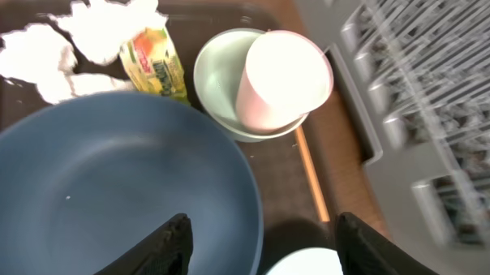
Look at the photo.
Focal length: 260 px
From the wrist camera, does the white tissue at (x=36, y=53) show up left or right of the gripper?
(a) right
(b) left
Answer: b
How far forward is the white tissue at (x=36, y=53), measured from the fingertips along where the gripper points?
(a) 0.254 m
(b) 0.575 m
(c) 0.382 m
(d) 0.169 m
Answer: d
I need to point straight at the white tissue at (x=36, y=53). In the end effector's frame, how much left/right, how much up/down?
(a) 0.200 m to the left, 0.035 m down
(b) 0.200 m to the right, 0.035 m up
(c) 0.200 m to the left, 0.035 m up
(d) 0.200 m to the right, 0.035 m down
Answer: c
